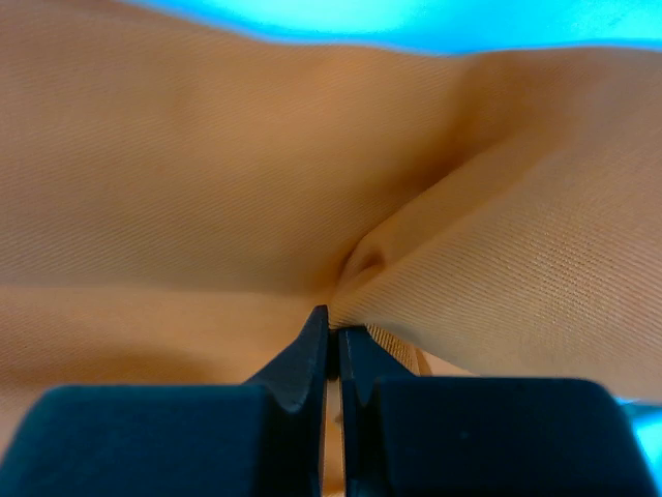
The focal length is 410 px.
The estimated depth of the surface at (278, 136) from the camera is 14.6cm.
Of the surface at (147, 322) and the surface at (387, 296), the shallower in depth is the surface at (387, 296).
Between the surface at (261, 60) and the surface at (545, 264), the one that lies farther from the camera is the surface at (261, 60).
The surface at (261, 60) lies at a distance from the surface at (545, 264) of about 11.0cm.
